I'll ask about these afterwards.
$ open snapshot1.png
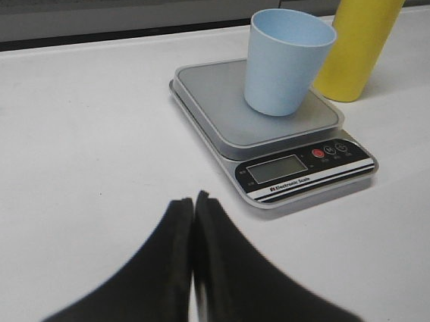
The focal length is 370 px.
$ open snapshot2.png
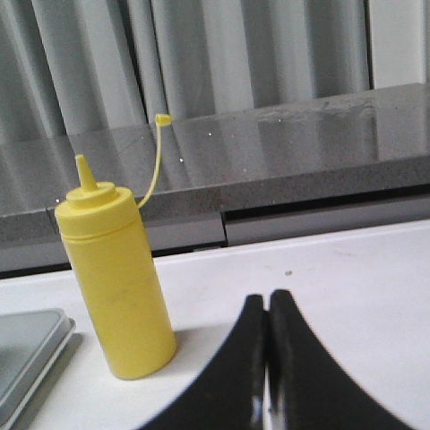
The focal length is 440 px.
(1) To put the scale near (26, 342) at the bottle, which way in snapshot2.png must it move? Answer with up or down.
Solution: up
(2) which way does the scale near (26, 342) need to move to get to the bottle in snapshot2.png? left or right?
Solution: right
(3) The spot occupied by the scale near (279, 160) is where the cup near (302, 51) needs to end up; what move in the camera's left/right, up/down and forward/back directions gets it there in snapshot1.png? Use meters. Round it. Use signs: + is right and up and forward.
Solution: [-0.01, -0.09, 0.04]
